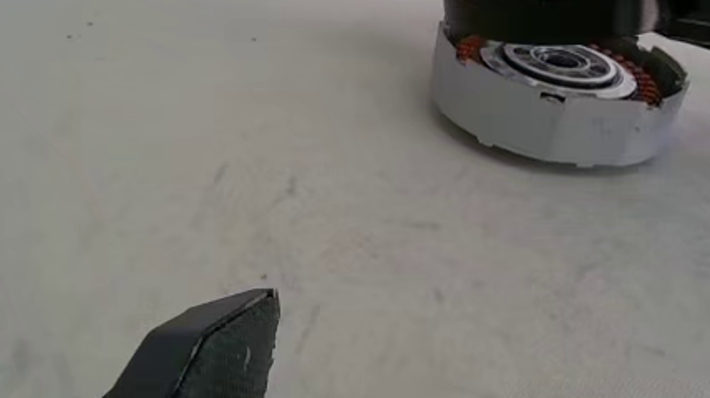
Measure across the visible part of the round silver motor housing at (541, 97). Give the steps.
Physical size ≈ 8.9 cm
Edge pixels: (431, 89), (679, 109)
Size in the image = sqrt((679 - 431)^2 + (109 - 89)^2) = 249 px
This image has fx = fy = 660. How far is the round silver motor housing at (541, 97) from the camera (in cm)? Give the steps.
Depth = focal length * physical size / size in the image = 660 * 8.9 / 249 = 23.6 cm
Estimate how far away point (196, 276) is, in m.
0.159
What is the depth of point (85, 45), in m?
0.251
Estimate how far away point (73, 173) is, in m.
0.185
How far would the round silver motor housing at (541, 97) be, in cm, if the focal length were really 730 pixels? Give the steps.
Depth = focal length * physical size / size in the image = 730 * 8.9 / 249 = 26.1 cm
